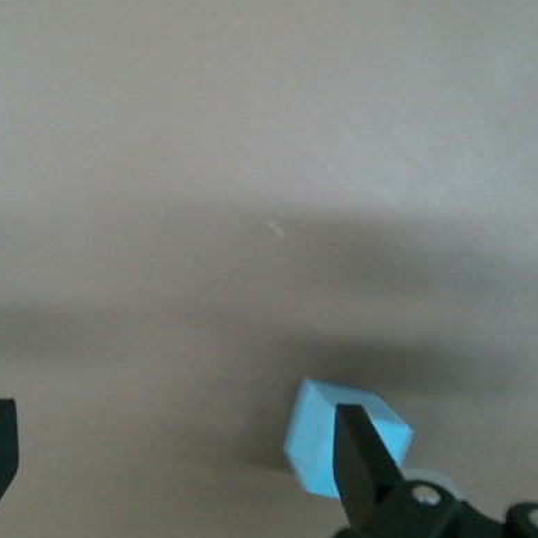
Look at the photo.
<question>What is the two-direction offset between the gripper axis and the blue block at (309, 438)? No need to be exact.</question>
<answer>Right 8 cm, down 10 cm.</answer>
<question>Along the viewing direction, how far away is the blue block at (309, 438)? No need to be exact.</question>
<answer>Around 38 cm.</answer>
